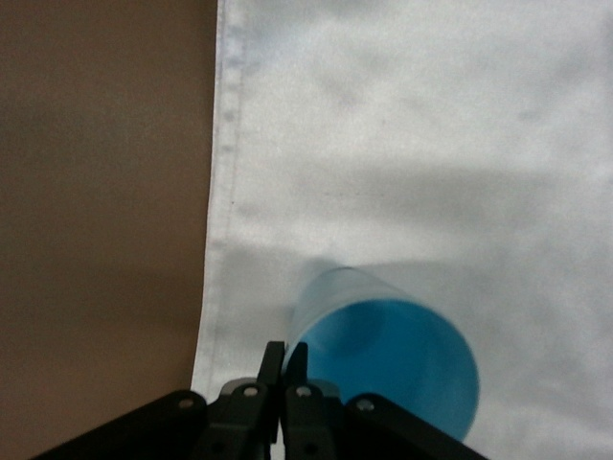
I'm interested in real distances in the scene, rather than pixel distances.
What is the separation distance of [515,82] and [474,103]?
0.97 inches

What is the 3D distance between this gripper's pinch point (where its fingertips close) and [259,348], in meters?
0.056

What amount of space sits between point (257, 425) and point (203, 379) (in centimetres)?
12.8

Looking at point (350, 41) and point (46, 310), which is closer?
point (350, 41)

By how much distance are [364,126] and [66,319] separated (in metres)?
0.202

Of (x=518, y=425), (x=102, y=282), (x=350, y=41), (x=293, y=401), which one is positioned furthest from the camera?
(x=518, y=425)

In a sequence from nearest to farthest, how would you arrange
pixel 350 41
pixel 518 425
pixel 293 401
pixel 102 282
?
pixel 293 401, pixel 350 41, pixel 102 282, pixel 518 425

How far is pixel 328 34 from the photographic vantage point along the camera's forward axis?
0.185 meters

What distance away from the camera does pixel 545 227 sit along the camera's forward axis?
0.710ft

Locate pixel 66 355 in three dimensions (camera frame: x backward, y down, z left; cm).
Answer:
(-21.7, 7.1, 14.3)

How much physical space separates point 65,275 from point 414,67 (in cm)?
22.4

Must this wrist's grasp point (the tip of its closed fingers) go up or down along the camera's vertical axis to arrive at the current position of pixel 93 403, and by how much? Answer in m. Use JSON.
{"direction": "down", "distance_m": 0.041}

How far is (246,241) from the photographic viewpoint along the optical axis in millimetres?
209

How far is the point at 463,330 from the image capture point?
22.4 cm

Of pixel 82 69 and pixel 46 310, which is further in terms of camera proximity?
pixel 46 310

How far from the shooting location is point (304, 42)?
0.608 ft

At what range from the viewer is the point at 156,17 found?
18.8 cm

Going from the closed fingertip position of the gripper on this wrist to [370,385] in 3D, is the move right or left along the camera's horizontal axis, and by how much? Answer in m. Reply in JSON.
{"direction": "right", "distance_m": 0.044}

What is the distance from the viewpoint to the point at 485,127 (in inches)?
8.02

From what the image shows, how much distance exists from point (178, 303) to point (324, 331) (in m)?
0.086

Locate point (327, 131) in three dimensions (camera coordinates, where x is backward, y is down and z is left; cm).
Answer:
(-19.9, -5.5, -0.9)

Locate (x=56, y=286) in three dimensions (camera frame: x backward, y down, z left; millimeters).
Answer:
(-210, 30, 144)

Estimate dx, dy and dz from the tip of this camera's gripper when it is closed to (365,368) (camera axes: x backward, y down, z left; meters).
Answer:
(-0.049, 0.015, -0.043)

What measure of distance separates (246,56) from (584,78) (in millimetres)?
182

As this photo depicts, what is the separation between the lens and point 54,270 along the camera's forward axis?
0.683 feet

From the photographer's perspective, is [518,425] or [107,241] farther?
[518,425]

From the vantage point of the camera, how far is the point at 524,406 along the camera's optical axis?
23.3 cm
